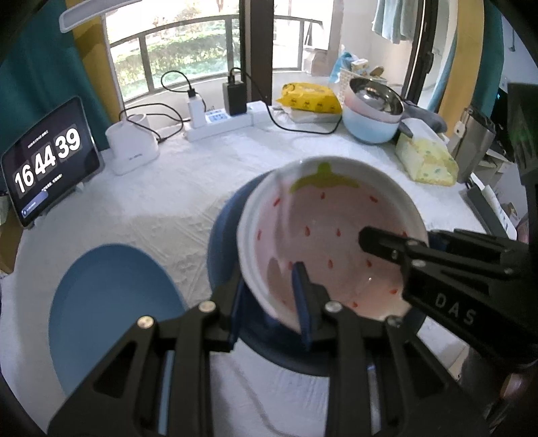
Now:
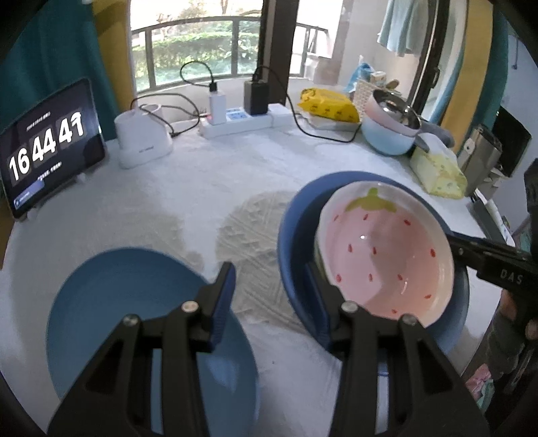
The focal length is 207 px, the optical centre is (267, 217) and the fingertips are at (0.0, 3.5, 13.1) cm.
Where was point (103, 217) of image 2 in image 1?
[96, 220]
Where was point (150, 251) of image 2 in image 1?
[125, 246]
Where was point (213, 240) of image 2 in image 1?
[185, 235]
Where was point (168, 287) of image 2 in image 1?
[141, 278]
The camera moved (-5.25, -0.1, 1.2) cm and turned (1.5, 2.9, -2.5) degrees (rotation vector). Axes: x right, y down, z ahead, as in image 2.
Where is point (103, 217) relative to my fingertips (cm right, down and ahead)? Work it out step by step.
Match in image 1: (96, 220)
Lens distortion: too large to triangulate
Depth by eye ≈ 20.9 cm
Right of the camera ≈ -21.7 cm
Down from the camera ≈ 0.0 cm
Offset = (right, down, depth) - fingertips = (-21.7, 0.0, 20.9) - (0.0, 3.5, 13.1) = (-21.7, -3.5, 7.8) cm
Between the fingers? no
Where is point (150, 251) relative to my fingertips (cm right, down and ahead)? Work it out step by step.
Match in image 1: (125, 246)
Lens distortion: too large to triangulate
Depth by eye ≈ 14.0 cm
Right of the camera ≈ -9.0 cm
Down from the camera ≈ 2.7 cm
Offset = (right, down, depth) - fingertips = (-9.0, 2.7, 14.0) - (0.0, 3.5, 13.1) = (-9.0, -0.8, 0.9) cm
Between the fingers? no
